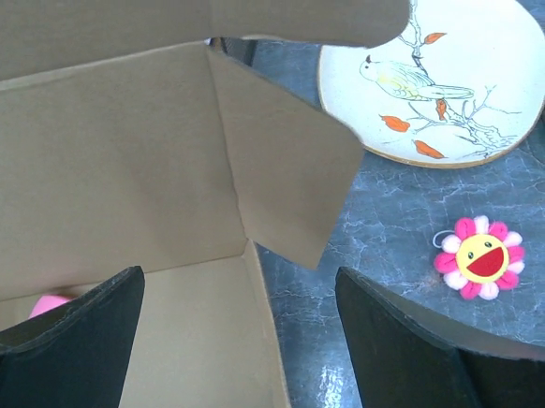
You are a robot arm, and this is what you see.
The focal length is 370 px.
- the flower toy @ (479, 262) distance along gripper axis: 3.2 in
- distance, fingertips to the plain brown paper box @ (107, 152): 3.0 in
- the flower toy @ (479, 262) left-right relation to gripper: Right
